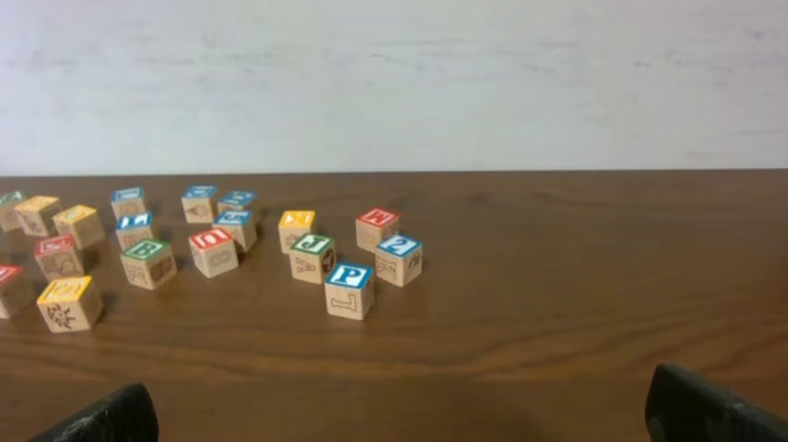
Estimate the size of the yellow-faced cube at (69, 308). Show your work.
Real span ≈ 4.0 cm
Edge pixels: (66, 279), (73, 331)
Apparent span = √((73 - 66)² + (331 - 279)²) = 52 px
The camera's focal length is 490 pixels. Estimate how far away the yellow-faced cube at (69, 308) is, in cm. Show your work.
Distance = focal length · real span / apparent span = 490 · 4.0 / 52 = 37.7 cm
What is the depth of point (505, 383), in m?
0.318
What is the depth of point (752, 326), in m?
0.361
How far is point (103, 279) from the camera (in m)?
0.427
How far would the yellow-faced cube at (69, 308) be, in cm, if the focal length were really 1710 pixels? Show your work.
Distance = focal length · real span / apparent span = 1710 · 4.0 / 52 = 131.5 cm
